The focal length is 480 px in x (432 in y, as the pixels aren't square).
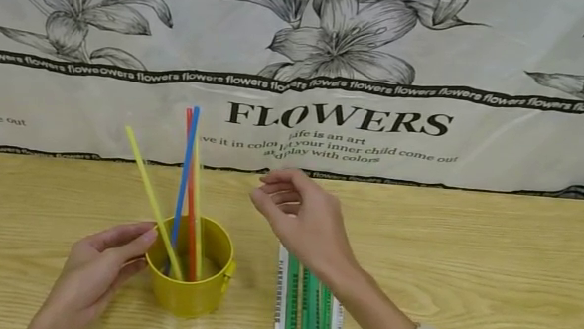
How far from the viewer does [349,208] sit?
28.69 inches

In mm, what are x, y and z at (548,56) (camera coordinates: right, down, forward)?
(274, -130, 570)

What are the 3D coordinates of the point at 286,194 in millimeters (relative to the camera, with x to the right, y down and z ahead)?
(-7, 37, 542)

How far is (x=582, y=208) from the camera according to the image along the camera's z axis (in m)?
0.792

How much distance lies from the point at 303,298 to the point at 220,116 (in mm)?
276

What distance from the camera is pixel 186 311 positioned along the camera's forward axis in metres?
0.572

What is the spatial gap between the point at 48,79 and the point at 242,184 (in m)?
0.313

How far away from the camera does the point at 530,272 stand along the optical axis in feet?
2.280

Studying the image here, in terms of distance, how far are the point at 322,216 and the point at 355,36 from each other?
0.227 m

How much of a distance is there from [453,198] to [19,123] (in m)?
0.647

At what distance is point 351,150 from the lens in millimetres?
704

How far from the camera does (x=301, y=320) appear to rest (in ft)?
1.920

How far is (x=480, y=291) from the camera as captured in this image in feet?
2.156

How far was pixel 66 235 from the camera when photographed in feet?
2.014

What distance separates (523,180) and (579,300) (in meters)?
0.196

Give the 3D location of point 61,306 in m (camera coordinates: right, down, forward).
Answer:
(-0.207, 0.142, 0.404)

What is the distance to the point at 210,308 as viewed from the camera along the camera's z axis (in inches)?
22.73
